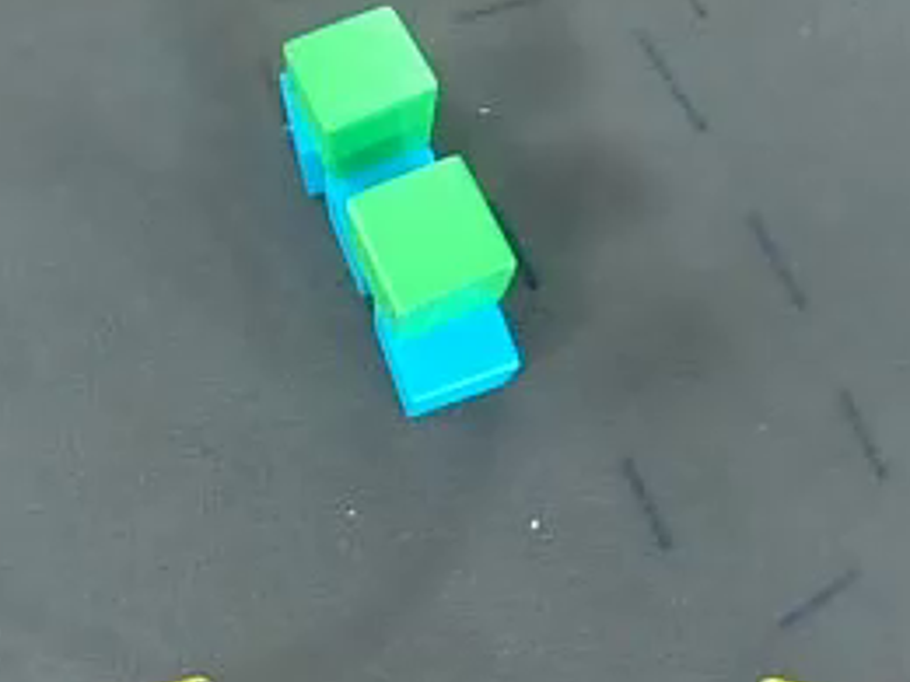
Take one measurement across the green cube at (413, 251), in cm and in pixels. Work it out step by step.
Real span ≈ 3.1 cm
Edge pixels: (366, 271), (496, 219)
Span in the image = √((496 - 366)² + (271 - 219)²) = 140 px
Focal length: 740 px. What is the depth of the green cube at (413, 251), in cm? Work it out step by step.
Distance = focal length · real span / span in the image = 740 · 3.1 / 140 = 16.4 cm
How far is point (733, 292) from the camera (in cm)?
23.2
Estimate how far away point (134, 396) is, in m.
0.20
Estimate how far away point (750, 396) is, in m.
0.23
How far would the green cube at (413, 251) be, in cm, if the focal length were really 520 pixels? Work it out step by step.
Distance = focal length · real span / span in the image = 520 · 3.1 / 140 = 11.5 cm
